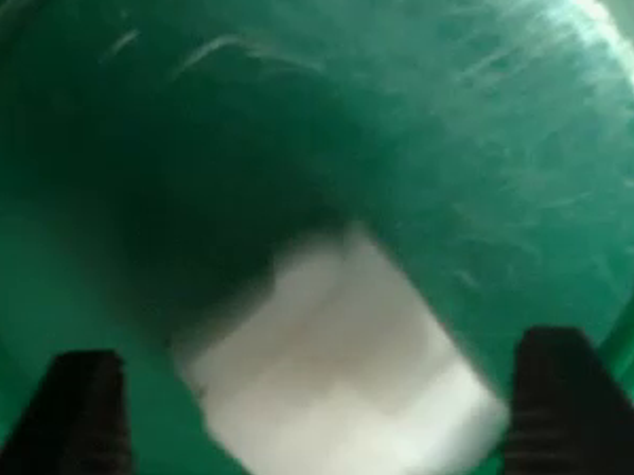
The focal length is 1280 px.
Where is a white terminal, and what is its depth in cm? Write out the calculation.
Pixel: (342, 393)
Edges: (242, 467), (436, 316)
Apparent span = sqrt((436 - 242)^2 + (467 - 316)^2) = 246 px
True span: about 2.7 cm
Depth = focal length * true span / apparent span = 1280 * 2.7 / 246 = 14.0 cm
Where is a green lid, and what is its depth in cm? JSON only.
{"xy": [297, 43], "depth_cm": 13.3}
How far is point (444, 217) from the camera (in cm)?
14.2
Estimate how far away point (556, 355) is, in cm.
13.4
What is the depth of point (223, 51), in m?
0.13
